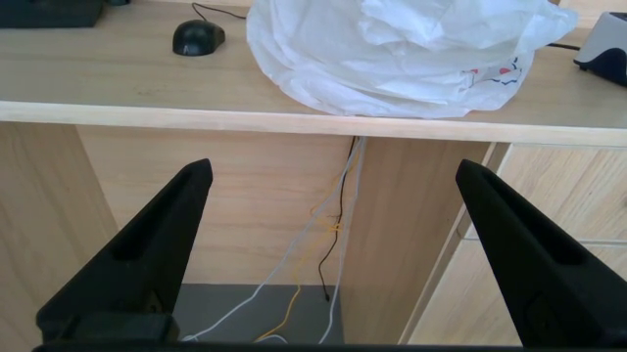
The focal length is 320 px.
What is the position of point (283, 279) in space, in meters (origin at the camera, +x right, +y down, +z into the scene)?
(-0.090, 0.337, 1.088)

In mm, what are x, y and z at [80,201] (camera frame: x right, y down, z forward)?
(-555, 49, 760)

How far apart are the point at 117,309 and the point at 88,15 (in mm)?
529

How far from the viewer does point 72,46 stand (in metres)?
0.38

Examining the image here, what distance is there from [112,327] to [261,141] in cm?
71.5

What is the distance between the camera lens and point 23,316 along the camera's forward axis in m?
0.63

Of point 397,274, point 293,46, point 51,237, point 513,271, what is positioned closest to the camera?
point 513,271

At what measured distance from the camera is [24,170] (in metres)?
0.61

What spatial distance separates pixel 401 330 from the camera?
0.54 m

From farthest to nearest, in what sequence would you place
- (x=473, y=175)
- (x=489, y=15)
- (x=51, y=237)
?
1. (x=51, y=237)
2. (x=489, y=15)
3. (x=473, y=175)

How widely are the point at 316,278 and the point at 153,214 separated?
3.418ft

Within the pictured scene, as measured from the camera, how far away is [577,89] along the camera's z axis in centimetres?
31.9

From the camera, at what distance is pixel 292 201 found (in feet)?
2.88

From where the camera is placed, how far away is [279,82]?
28.2cm

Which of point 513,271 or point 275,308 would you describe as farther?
point 275,308

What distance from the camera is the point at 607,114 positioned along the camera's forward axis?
29.2 cm

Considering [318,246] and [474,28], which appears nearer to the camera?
[474,28]

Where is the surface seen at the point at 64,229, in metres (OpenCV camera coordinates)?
(-0.561, 0.109, 0.716)

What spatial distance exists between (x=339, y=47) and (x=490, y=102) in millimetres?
149

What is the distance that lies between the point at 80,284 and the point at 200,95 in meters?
0.25

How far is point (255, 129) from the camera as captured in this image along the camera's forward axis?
27.8cm

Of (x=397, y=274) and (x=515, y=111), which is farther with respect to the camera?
(x=397, y=274)

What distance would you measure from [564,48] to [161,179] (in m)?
0.86
